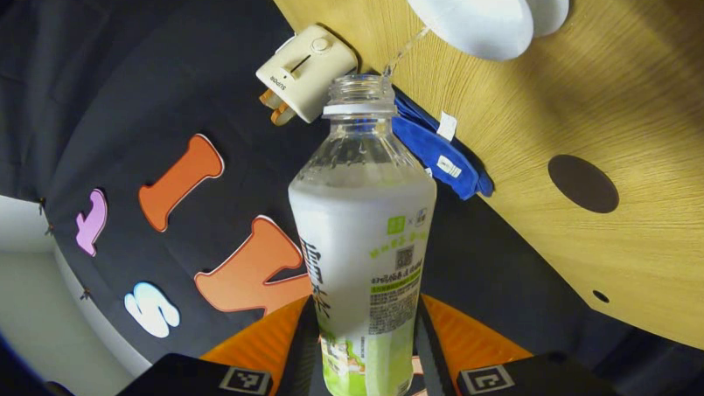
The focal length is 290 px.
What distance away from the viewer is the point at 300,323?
11.3cm

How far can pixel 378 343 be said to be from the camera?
0.11m

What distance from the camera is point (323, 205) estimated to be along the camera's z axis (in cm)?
8.9

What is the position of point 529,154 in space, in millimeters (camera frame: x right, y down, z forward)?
(221, -59, 294)

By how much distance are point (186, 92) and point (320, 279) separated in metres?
0.64

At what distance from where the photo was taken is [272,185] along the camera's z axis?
2.059ft

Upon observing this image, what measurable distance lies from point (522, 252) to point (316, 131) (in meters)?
0.57

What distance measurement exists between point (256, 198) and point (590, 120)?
63.5 centimetres

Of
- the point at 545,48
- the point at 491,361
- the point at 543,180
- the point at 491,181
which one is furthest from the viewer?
the point at 491,181

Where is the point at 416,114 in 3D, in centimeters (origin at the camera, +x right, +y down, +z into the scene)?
(10.9, -16.0, 44.2)

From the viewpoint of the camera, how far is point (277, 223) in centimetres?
62.3

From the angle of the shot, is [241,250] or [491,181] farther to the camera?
[241,250]

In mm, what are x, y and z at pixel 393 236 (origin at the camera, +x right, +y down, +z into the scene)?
(14, 15, 93)

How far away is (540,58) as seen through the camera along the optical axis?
15.7 cm

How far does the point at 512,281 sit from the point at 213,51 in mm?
927

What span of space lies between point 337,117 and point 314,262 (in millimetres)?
63

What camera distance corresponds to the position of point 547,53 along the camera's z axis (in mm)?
145

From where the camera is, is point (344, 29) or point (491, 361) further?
point (344, 29)

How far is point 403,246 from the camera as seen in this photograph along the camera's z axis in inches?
3.79

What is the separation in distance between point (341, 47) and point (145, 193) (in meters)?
0.63

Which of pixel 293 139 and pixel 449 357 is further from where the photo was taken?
pixel 293 139

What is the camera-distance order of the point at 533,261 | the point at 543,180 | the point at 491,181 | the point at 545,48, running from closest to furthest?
the point at 545,48, the point at 543,180, the point at 491,181, the point at 533,261

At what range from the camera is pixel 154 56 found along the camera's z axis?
465mm
